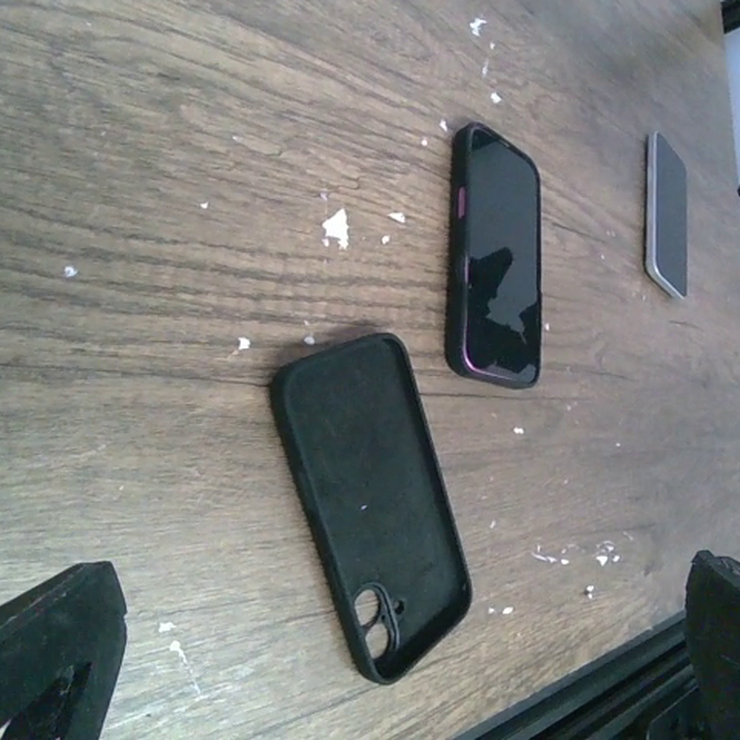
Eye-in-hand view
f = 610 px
- How far forward of the tool tip is the black phone case seen at (347, 401), along the tool axis (mm)? No need to be exact. Just the number.
= 173
- how much do we shift the wrist sideways to center the fingers on the black phone case seen at (347, 401)
Give it in mm. No need to be exact. Just the number. Count right as positive.
= -24
